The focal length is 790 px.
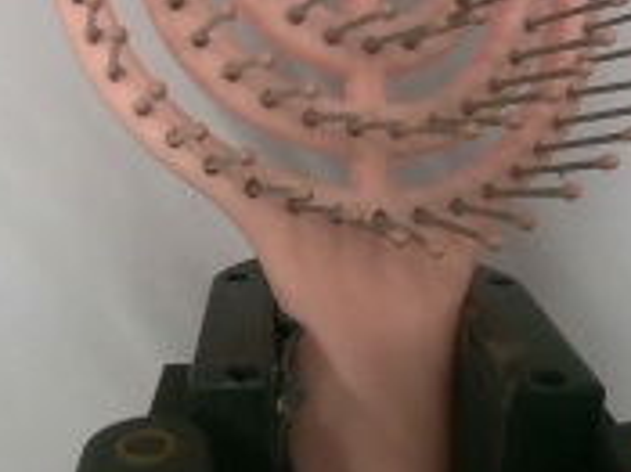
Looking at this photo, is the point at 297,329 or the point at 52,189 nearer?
the point at 297,329

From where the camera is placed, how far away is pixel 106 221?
140mm

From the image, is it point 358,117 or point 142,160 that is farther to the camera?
point 142,160

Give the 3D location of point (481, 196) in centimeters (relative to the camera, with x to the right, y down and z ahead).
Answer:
(1.8, -0.4, 8.5)

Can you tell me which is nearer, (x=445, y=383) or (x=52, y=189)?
(x=445, y=383)

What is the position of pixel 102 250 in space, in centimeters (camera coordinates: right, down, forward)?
(-3.8, 0.3, 13.9)

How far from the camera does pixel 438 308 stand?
0.295 ft

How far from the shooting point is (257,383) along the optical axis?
0.238 ft

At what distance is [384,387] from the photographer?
0.087 m

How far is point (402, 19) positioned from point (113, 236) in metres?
0.075

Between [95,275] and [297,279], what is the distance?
6.4 cm

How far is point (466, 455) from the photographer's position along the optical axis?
0.275 feet

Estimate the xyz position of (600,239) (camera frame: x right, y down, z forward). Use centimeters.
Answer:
(5.3, 0.1, 14.9)

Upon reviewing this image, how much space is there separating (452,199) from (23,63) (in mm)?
93

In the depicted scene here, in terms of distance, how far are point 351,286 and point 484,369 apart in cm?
1.7

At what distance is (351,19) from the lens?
84 mm

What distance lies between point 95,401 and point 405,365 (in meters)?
0.070

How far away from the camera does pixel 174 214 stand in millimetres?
141

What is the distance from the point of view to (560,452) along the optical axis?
0.073 m

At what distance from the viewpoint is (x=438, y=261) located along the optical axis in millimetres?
89

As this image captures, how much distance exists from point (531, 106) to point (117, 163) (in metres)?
0.080
